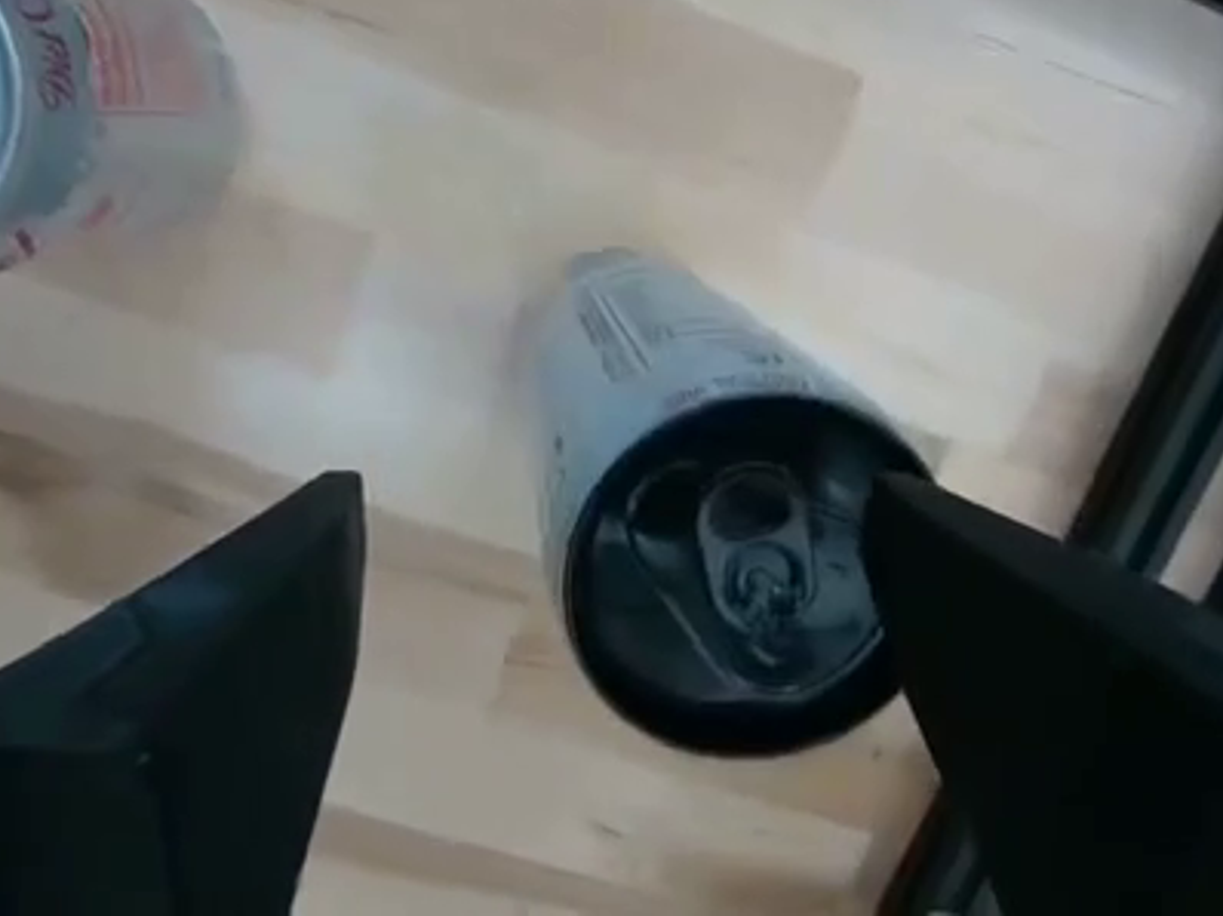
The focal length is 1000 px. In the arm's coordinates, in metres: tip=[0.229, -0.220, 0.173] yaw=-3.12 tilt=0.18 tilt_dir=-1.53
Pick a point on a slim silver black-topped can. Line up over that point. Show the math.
Slim silver black-topped can: at (723, 564)
Spot straight below the gripper: (628, 462)
Offset right in the image ≈ 0.014 m
Offset up in the image ≈ -0.015 m
Image right, in the arm's axes = (cos(yaw), sin(yaw)) = (cos(-3.12), sin(-3.12)) = (-1.000, -0.022)
Image up, in the arm's axes = (-sin(yaw), cos(yaw)) = (0.022, -1.000)
Move = offset right × image right + offset up × image up = 0.014 × (-1.000, -0.022) + (-0.015) × (0.022, -1.000) = (-0.014, 0.015) m
Target = tip + move = (0.229, -0.220) + (-0.014, 0.015) = (0.215, -0.205) m
Distance to move = √((-0.014)² + 0.015²) = 0.021 m
Already lined up (within 0.02 m)? 0.021 ≥ 0.02, so no
